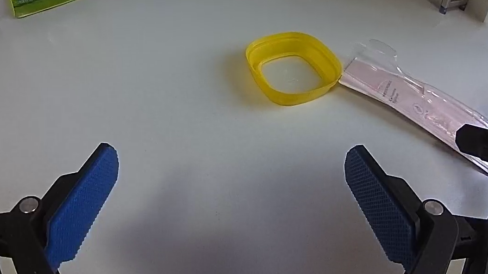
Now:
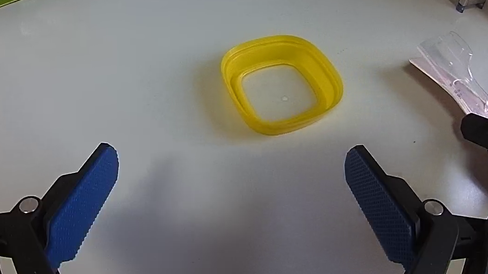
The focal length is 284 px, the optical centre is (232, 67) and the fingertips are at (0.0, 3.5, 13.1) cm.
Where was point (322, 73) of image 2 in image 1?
[324, 60]
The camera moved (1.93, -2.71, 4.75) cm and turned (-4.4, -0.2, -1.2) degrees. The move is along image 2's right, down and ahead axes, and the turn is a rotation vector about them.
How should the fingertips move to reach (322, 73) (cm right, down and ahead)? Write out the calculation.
Same point in image 1: (324, 60)
Lens distortion: small
Corrected for the turn = (324, 60) rotated by (4.4, 0.2, 1.2) degrees = (326, 40)
Shift in y = 40 - 73 = -33 px
Pixels from centre = 40 - 67 = -27 px
Depth = (focal length * move down - pixels from centre * move ahead) / shift = (284 * (-2.71) - (-27) * 4.75) / (-33) = (-769.64 - (-128.25)) / (-33) = -641.39 / (-33) = 19.4 cm
Right of the camera ≈ 6.4 cm
Down from the camera ≈ 0.4 cm
Offset = (right, down, depth) - fingertips = (6.4, 0.4, 19.4) - (0.0, 3.5, 13.1) = (6.4, -3.1, 6.3) cm
Is that point where the fingertips would close? no
